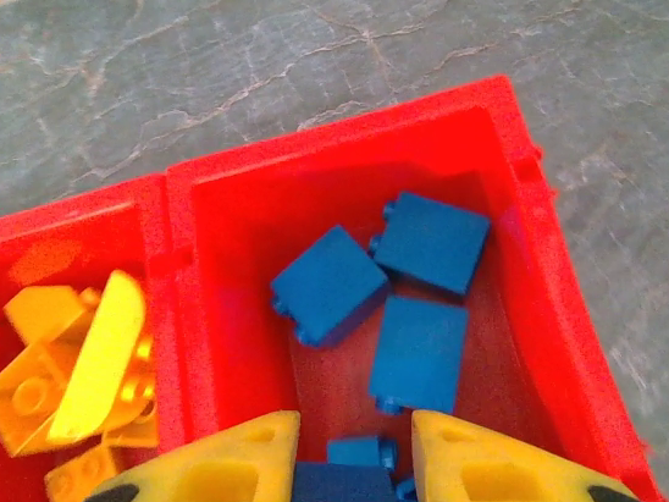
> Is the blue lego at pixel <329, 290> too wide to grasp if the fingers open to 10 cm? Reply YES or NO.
NO
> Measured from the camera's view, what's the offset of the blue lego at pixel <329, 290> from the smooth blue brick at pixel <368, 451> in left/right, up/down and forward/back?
left: 2 cm; up: 6 cm; forward: 2 cm
